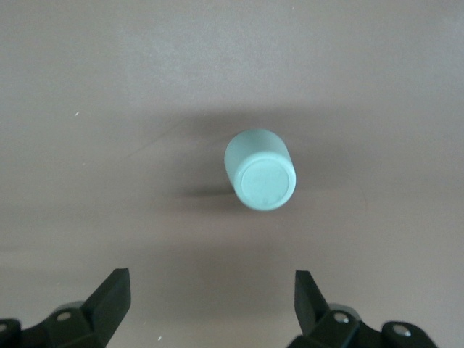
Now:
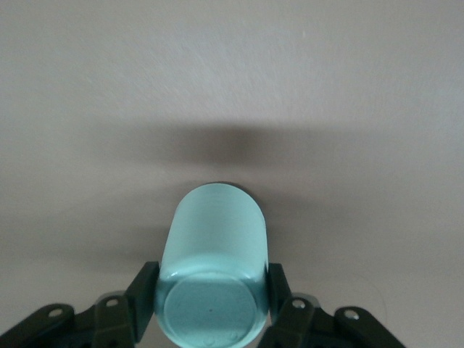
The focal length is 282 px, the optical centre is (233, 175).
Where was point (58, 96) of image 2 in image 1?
[128, 67]
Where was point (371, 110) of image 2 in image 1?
[343, 55]
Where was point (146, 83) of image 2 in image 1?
[187, 52]
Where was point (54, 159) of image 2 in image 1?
[129, 112]
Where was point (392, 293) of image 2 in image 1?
[369, 186]
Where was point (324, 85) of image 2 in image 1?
[309, 40]
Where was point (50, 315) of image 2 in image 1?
on the gripper
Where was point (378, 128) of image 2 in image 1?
[348, 68]
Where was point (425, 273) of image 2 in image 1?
[390, 169]
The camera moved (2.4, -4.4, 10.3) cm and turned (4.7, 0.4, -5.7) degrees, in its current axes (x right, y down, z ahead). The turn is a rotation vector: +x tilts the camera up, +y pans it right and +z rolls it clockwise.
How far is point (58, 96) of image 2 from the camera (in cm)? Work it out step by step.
In image 1: (128, 67)
Lens distortion: small
With the camera's turn undone = (128, 67) rotated by (-4.7, -0.4, 5.7) degrees = (139, 83)
Shift in x = 139 - 58 = 81 px
Pixels from centre = 139 - 233 = -94 px
Depth = (focal length · move right - pixels from centre · move ahead) / shift = (282 · 2.4 - (-94) · 10.3) / 81 = (676.8 - (-968.2)) / 81 = 1645 / 81 = 20.3 cm
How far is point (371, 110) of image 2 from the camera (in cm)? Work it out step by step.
In image 1: (343, 55)
Lens distortion: small
With the camera's turn undone = (343, 55) rotated by (-4.7, -0.4, 5.7) degrees = (347, 93)
Shift in x = 347 - 371 = -24 px
Pixels from centre = 347 - 233 = 114 px
Depth = (focal length · move right - pixels from centre · move ahead) / shift = (282 · 2.4 - 114 · 10.3) / (-24) = (676.8 - 1174.2) / (-24) = -497.4 / (-24) = 20.7 cm
